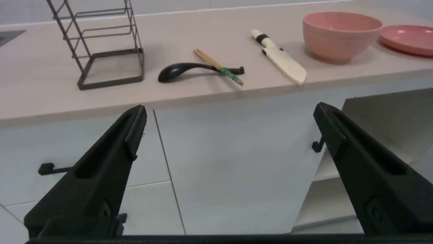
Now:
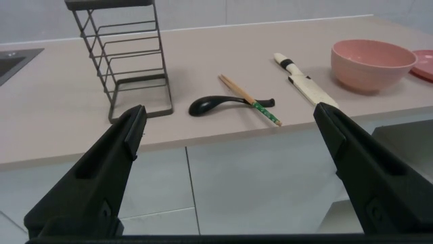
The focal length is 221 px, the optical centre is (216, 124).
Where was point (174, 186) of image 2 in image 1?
[147, 156]
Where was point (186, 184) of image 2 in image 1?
[159, 154]
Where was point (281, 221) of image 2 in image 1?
[262, 199]
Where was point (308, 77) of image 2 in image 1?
[281, 49]
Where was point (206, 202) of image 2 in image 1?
[182, 175]
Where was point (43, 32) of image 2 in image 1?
[26, 15]
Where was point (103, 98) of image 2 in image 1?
[76, 69]
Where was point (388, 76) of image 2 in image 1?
[355, 42]
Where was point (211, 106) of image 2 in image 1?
[180, 71]
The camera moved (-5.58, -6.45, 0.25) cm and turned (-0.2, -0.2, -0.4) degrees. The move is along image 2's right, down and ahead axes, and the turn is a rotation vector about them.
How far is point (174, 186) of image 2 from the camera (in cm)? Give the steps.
In image 1: (147, 156)
Lens distortion: small
Corrected for the turn = (147, 156) rotated by (0.2, 0.2, 0.4) degrees = (148, 155)
Shift in y = 155 - 186 = -31 px
Pixels from centre = 155 - 124 = 31 px
Depth = (focal length × move down - pixels from centre × move ahead) / shift = (221 × (-6.45) - 31 × 0.25) / (-31) = (-1425.45 - 7.75) / (-31) = -1433.2 / (-31) = 46.2 cm
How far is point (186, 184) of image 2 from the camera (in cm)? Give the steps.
In image 1: (159, 154)
Lens distortion: small
Corrected for the turn = (159, 154) rotated by (0.2, 0.2, 0.4) degrees = (160, 153)
Shift in y = 153 - 184 = -31 px
Pixels from centre = 153 - 124 = 29 px
Depth = (focal length × move down - pixels from centre × move ahead) / shift = (221 × (-6.45) - 29 × 0.25) / (-31) = (-1425.45 - 7.25) / (-31) = -1432.7 / (-31) = 46.2 cm
